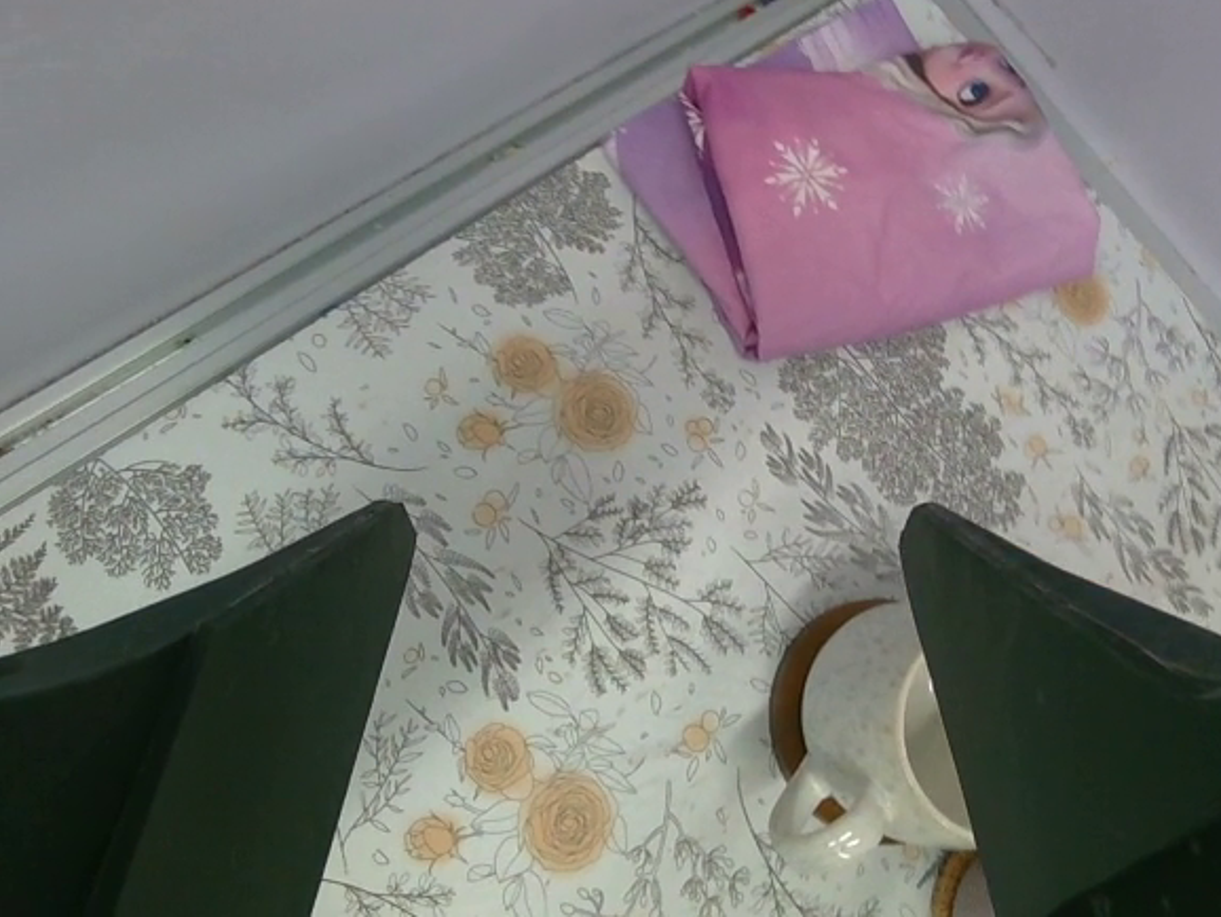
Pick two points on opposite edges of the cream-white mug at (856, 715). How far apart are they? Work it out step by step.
Actual size ≈ 8.7 cm
Opposite edges: (845, 624), (873, 846)
Size in the image = √((873 - 845)² + (846 - 624)²) = 224 px
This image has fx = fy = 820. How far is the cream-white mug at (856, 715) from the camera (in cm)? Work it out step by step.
Depth = focal length · actual size / size in the image = 820 · 8.7 / 224 = 31.8 cm
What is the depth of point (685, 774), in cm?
36.3
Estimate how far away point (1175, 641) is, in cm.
8.7
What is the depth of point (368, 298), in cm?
38.0
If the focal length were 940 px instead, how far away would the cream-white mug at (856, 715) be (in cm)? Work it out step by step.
Depth = focal length · actual size / size in the image = 940 · 8.7 / 224 = 36.5 cm
